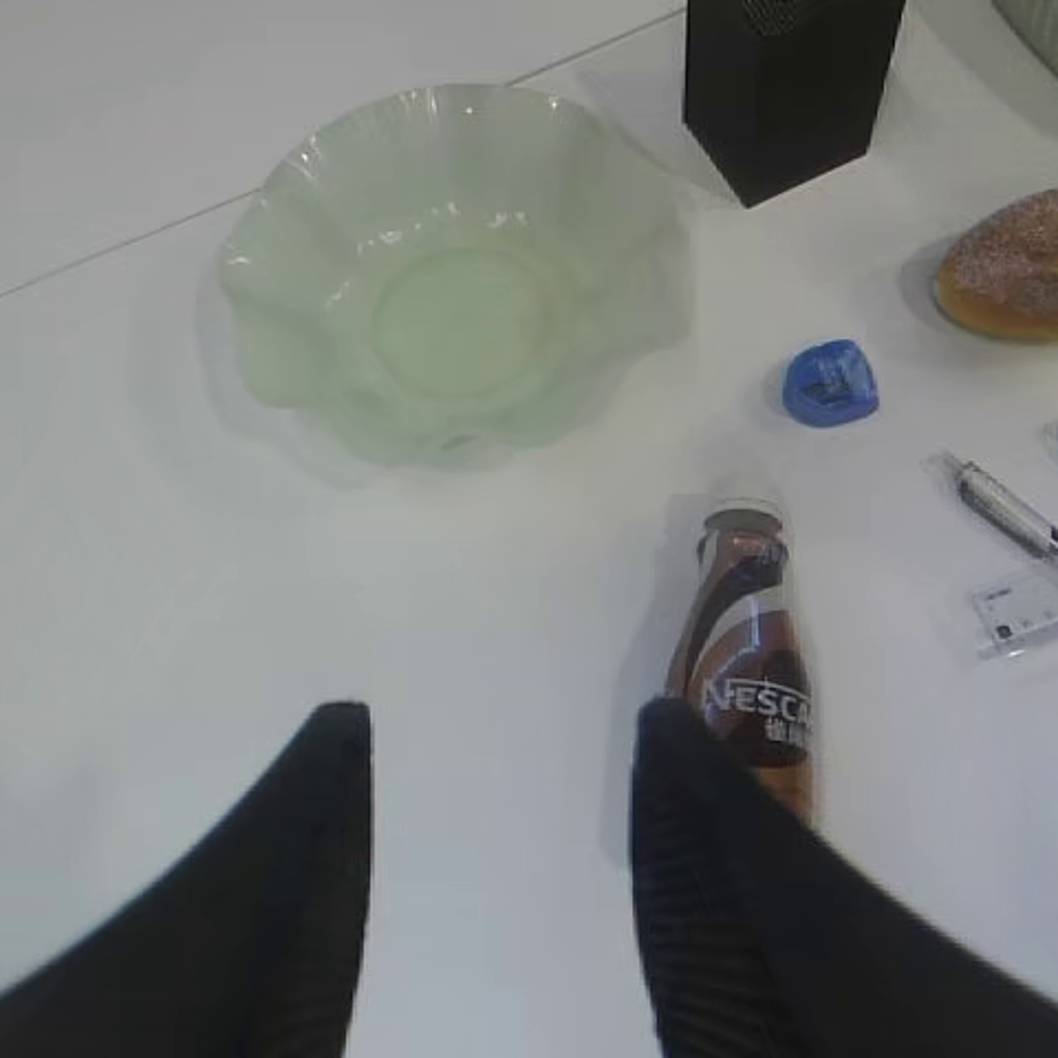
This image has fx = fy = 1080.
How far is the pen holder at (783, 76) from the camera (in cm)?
54.0
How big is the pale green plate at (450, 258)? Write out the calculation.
Real size ≈ 21.8 cm
Edge pixels: (229, 301), (681, 237)
Size in pixels = sqrt((681 - 229)^2 + (301 - 237)^2) = 457 px
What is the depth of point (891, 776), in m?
0.44
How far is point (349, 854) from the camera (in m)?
0.10
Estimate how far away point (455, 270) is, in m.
0.57
